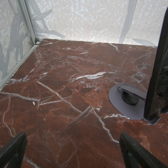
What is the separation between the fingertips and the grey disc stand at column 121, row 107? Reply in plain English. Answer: The fingertips are 5.5 in from the grey disc stand at column 121, row 107.
